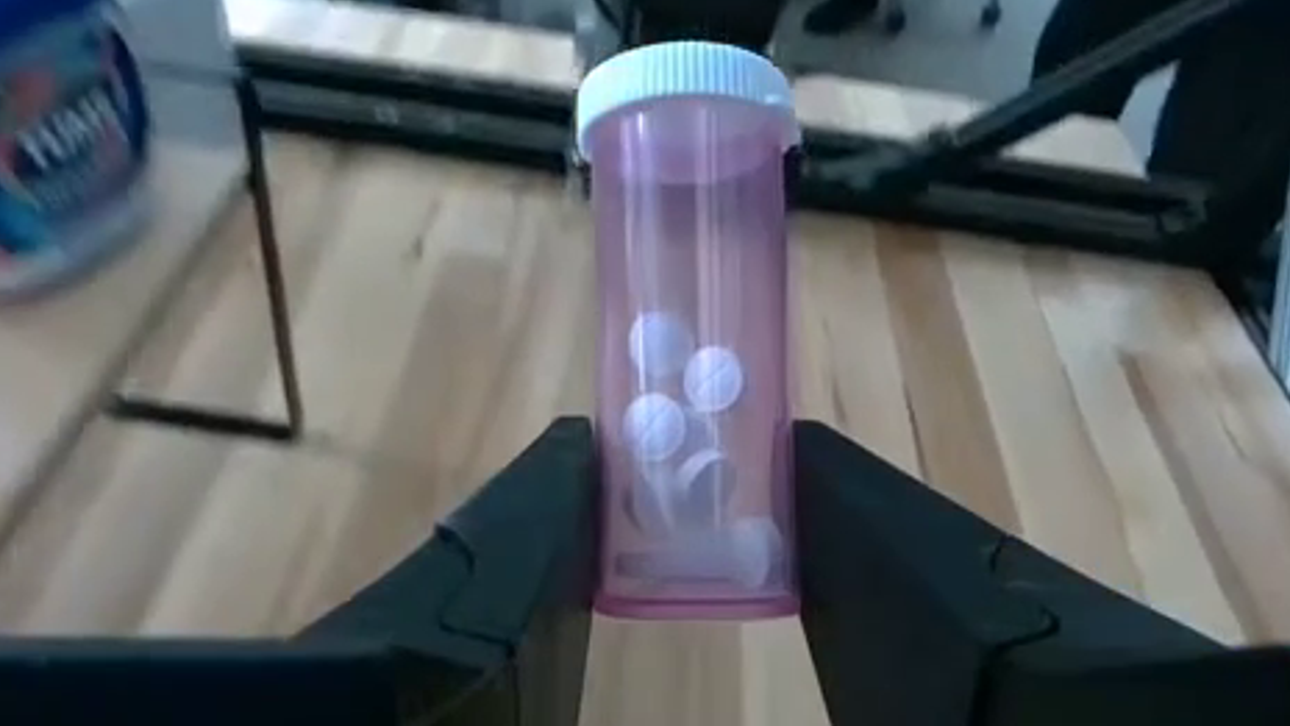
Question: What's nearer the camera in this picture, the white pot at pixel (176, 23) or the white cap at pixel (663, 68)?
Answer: white cap

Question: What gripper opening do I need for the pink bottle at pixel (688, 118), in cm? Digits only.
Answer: 2.1

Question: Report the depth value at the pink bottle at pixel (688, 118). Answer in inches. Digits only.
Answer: 4.0

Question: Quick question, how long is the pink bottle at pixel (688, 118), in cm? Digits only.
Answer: 6.4

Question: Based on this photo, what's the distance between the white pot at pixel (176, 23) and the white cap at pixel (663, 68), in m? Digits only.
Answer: 0.395

